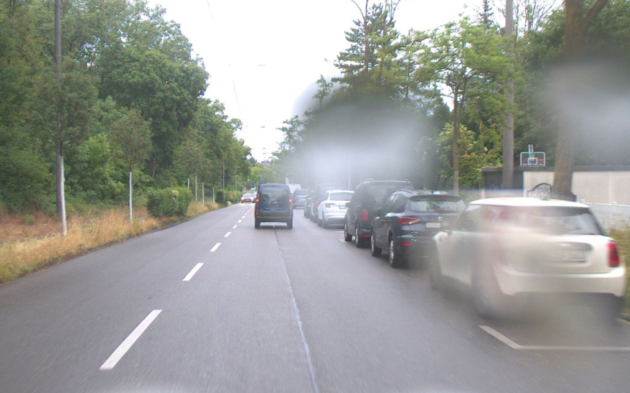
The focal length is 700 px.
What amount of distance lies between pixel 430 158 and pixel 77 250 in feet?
69.2

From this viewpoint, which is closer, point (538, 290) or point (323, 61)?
point (538, 290)

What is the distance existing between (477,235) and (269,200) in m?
19.7

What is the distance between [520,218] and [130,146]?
21422mm

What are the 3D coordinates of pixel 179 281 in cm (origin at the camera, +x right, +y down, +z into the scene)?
(-229, 136, 1182)

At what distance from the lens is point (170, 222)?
35223 millimetres

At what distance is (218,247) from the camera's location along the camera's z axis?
19433mm

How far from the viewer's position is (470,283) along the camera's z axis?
953 cm

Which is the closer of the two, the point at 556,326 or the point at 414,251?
the point at 556,326

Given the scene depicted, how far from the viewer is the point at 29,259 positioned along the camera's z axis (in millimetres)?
14478

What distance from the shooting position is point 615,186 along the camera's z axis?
24239mm

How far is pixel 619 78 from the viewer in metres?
35.2

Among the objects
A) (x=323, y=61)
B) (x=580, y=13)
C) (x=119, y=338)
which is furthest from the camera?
(x=323, y=61)

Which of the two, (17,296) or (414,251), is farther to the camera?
(414,251)

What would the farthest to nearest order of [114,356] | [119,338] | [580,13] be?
[580,13] → [119,338] → [114,356]

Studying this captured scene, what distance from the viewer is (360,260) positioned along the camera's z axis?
52.1 ft

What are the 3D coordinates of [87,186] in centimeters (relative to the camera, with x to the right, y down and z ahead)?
(-1457, -61, 4439)

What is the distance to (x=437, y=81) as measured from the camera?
19129 millimetres

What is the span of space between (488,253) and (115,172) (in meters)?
41.9

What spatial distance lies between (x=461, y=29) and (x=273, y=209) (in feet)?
39.8

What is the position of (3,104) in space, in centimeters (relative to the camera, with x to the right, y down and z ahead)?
(-1439, -406, 3191)

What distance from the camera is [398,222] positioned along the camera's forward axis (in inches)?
573

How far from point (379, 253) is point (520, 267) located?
27.9 ft
